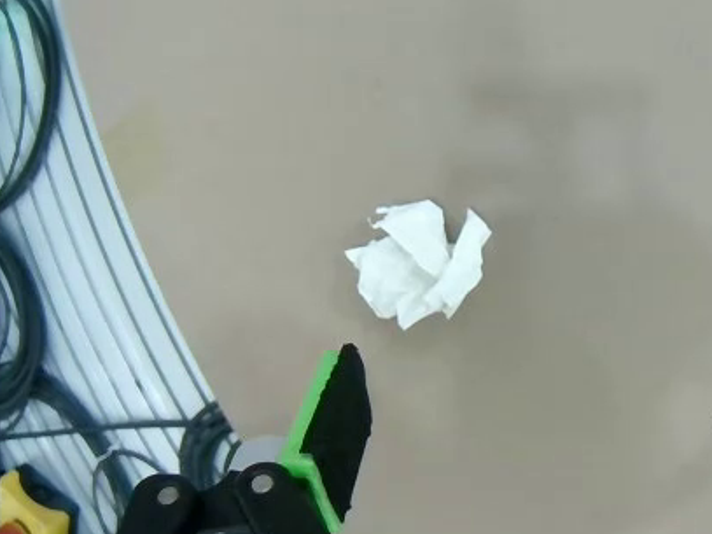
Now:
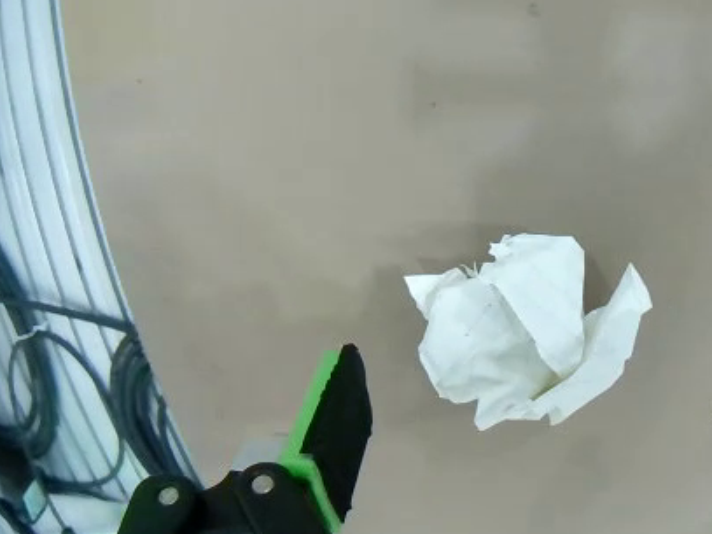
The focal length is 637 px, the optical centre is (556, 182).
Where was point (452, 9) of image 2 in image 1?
[334, 103]
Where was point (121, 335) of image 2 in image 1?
[182, 430]
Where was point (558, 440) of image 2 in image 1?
[471, 351]
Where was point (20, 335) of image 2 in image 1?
[98, 457]
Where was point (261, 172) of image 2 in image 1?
[253, 226]
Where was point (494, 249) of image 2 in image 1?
[378, 216]
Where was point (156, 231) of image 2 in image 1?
[196, 284]
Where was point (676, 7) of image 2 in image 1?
[452, 63]
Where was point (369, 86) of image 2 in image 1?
[302, 158]
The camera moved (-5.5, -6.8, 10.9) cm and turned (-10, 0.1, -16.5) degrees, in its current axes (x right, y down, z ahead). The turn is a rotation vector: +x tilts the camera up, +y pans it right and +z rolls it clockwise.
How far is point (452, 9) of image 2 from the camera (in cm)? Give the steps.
Same point in image 1: (334, 103)
Lens distortion: too large to triangulate
Depth by eye ≈ 16.3 cm
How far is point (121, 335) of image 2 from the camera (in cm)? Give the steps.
Same point in image 1: (182, 430)
Lens distortion: too large to triangulate
Depth by eye ≈ 34.1 cm
